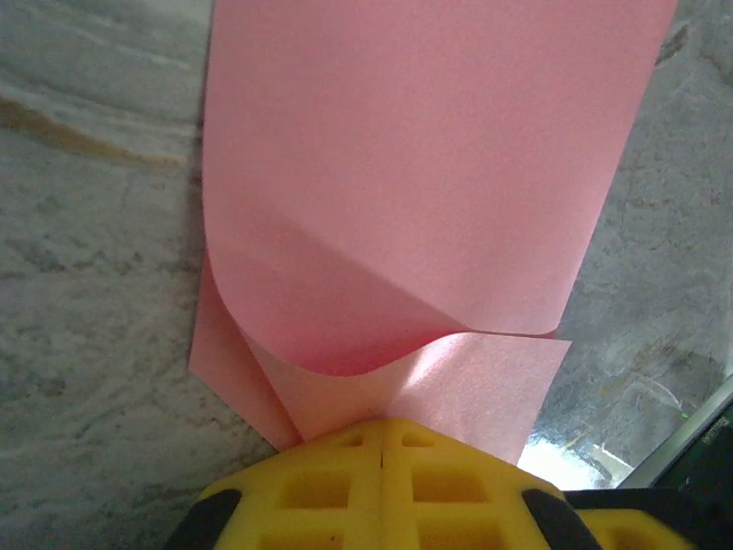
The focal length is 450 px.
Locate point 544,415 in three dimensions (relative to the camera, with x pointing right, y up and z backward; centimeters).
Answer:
(5.5, -4.5, -14.3)

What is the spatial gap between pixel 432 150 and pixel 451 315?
1.42 inches

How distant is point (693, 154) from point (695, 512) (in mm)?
111

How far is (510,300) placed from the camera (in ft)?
0.358

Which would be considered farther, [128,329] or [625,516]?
[625,516]

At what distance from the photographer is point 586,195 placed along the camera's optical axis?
0.378 ft

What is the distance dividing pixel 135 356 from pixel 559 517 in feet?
0.191

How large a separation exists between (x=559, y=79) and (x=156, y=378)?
95 mm

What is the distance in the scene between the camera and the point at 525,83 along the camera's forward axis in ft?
0.291

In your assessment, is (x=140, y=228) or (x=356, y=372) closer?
(x=140, y=228)

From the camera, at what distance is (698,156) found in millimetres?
152

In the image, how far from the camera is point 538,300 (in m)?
0.118

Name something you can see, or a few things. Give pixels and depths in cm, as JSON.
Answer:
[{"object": "sheet", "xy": [424, 172], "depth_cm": 8.0}]

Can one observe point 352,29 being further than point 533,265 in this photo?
No

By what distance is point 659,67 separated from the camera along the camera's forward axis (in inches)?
4.59

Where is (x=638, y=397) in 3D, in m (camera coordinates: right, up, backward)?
(0.120, -0.055, -0.201)

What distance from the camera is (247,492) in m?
0.064

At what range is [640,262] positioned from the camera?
0.151 m
